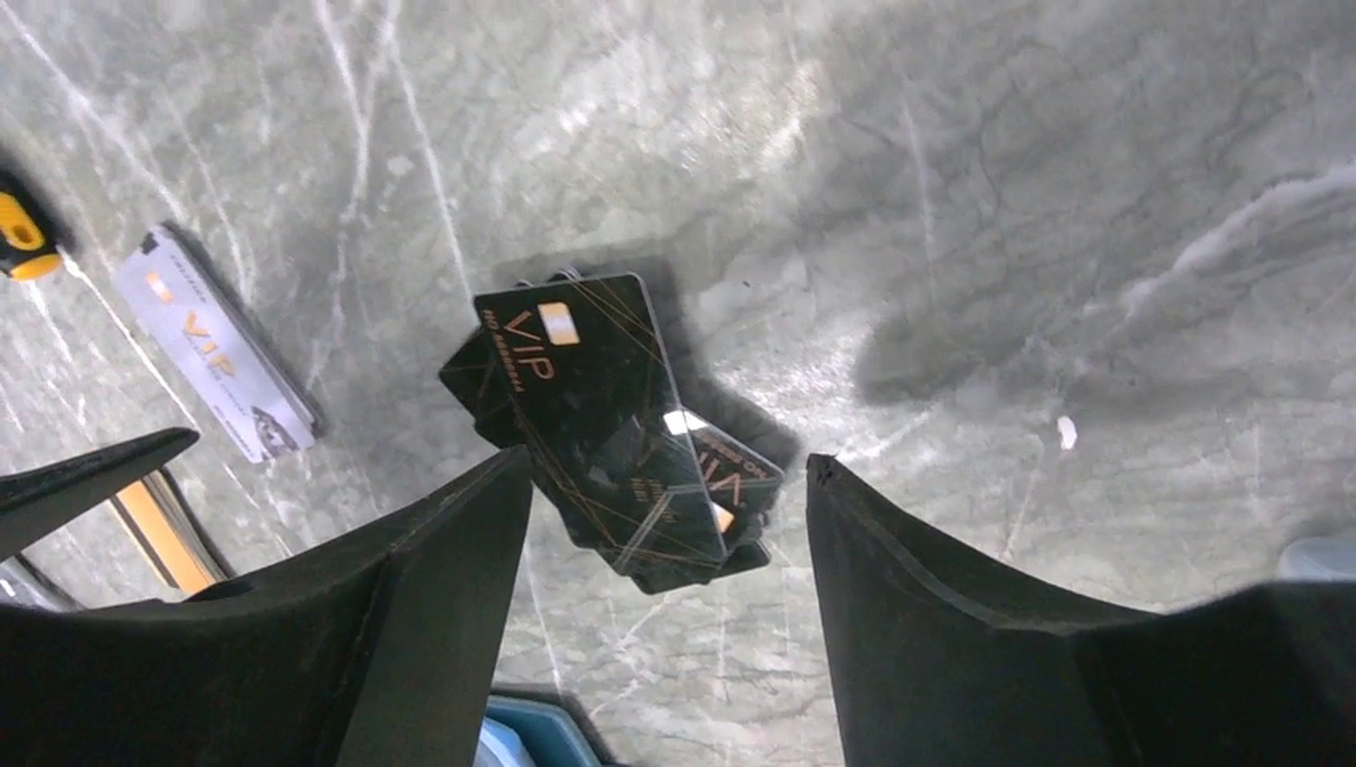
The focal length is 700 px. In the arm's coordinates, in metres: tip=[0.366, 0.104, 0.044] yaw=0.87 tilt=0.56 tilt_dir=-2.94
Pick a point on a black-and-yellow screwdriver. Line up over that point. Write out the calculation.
Black-and-yellow screwdriver: at (31, 256)
Going straight down, the gripper lands at: (728, 391)
Gap right in the picture ~ -0.280 m
Gap up in the picture ~ -0.001 m
Picture right, in the arm's axes = (cos(yaw), sin(yaw)) = (cos(0.87), sin(0.87)) = (0.645, 0.764)
Picture up, in the arm's axes = (-sin(yaw), cos(yaw)) = (-0.764, 0.645)
Move = gap right * picture right + gap up * picture up = -0.280 * (0.645, 0.764) + (-0.001) * (-0.764, 0.645) = (-0.180, -0.215) m
Target = tip + move = (0.366, 0.104) + (-0.180, -0.215) = (0.186, -0.111) m
Length of the move = sqrt((-0.180)**2 + (-0.215)**2) = 0.280 m
Lined up already (within 0.02 m)? 0.280 >= 0.02, so no
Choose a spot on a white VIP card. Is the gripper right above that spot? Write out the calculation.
White VIP card: at (195, 323)
Going straight down, the gripper lands at: (728, 391)
Gap right in the picture ~ -0.208 m
Gap up in the picture ~ -0.019 m (measured parallel to the ground, though from here the point appears above the landing spot)
Picture right, in the arm's axes = (cos(yaw), sin(yaw)) = (cos(0.87), sin(0.87)) = (0.645, 0.764)
Picture up, in the arm's axes = (-sin(yaw), cos(yaw)) = (-0.764, 0.645)
Move = gap right * picture right + gap up * picture up = -0.208 * (0.645, 0.764) + (-0.019) * (-0.764, 0.645) = (-0.120, -0.171) m
Target = tip + move = (0.366, 0.104) + (-0.120, -0.171) = (0.246, -0.067) m
Length of the move = sqrt((-0.120)**2 + (-0.171)**2) = 0.209 m
Lined up (within 0.02 m)? 0.209 >= 0.02, so no
